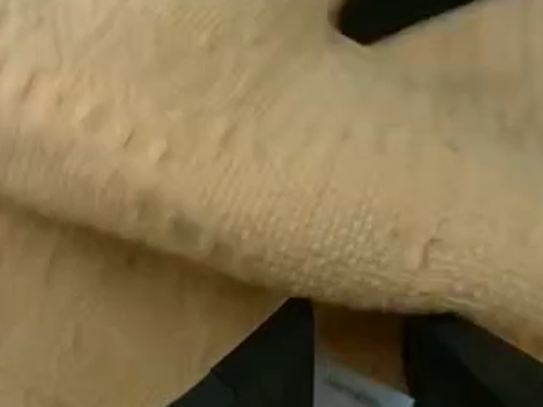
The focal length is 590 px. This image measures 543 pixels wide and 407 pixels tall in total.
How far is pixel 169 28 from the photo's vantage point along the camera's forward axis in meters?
0.139

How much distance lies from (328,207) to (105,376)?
6.0 cm

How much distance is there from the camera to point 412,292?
4.34 inches

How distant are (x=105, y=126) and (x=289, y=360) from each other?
0.065m

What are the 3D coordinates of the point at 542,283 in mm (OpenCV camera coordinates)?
(53, 16, 114)

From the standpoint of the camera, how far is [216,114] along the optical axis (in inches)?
4.96

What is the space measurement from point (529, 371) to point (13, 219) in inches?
4.36

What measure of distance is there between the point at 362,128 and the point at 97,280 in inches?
2.65

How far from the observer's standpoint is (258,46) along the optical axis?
5.55 inches

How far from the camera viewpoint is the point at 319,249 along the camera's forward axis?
0.361 feet

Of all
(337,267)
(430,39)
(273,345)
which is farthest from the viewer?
(430,39)

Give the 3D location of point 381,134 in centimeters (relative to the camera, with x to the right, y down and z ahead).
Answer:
(2.4, -1.5, 12.9)

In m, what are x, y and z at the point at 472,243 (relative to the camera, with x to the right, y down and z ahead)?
(0.039, 0.008, 0.115)

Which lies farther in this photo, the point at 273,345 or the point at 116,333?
the point at 116,333

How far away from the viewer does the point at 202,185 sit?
114 millimetres

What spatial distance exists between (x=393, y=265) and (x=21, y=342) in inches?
3.16

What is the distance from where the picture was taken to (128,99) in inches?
4.89

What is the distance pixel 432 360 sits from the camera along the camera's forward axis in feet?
0.279

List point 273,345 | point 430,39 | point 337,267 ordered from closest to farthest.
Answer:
point 273,345, point 337,267, point 430,39

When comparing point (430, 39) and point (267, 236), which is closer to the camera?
point (267, 236)

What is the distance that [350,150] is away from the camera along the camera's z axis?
124 mm

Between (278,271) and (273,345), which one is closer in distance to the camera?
(273,345)
